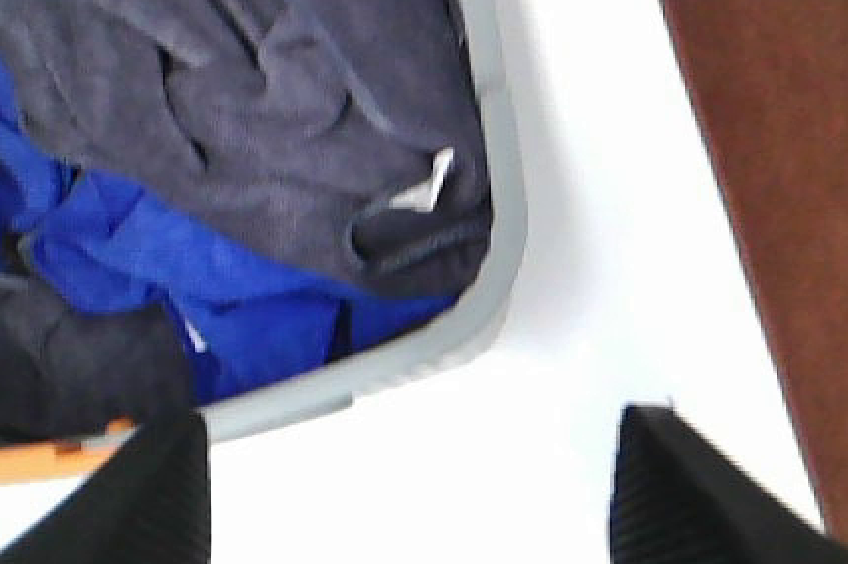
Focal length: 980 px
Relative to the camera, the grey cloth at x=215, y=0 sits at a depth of 17 inches.
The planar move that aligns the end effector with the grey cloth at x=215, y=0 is 3 inches left and 0 inches up.
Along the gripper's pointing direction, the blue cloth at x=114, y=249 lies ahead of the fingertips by 11 inches.
